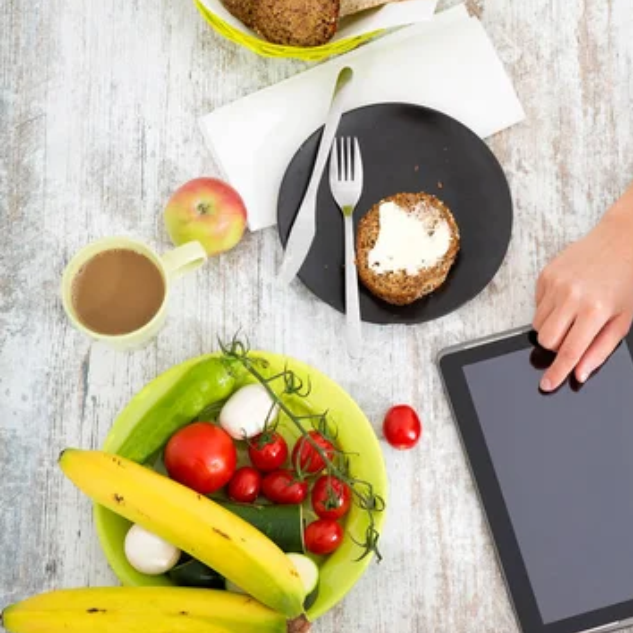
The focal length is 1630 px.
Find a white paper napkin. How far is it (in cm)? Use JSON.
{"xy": [379, 77], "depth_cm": 142.0}
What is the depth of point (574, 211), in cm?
141.7
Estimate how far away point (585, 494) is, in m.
1.35
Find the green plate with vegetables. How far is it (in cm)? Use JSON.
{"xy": [288, 421], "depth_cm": 135.3}
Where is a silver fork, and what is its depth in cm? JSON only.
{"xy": [347, 204], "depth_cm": 137.4}
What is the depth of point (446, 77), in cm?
142.2
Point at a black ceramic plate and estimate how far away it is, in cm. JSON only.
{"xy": [406, 168], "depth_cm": 139.2}
